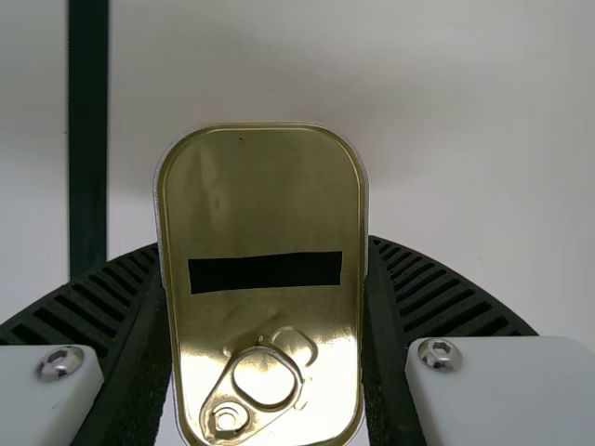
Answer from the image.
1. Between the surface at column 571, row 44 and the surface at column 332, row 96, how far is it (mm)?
132
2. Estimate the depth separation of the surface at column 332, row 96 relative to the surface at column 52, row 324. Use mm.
102
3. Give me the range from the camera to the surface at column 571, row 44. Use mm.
191
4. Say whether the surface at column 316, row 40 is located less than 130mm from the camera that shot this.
No
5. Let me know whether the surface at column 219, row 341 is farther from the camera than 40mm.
Yes
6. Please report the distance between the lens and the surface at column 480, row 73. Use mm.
188
